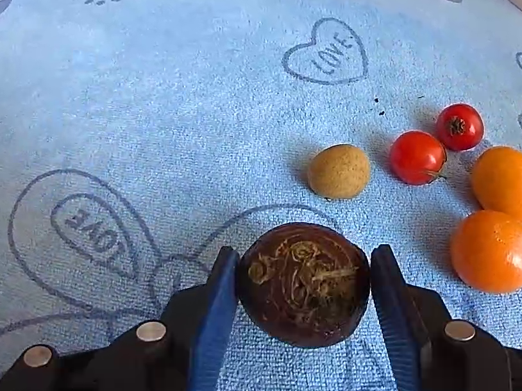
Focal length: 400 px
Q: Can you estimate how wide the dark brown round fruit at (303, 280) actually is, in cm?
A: 4.0 centimetres
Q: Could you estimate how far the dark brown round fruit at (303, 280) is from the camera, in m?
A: 0.106 metres
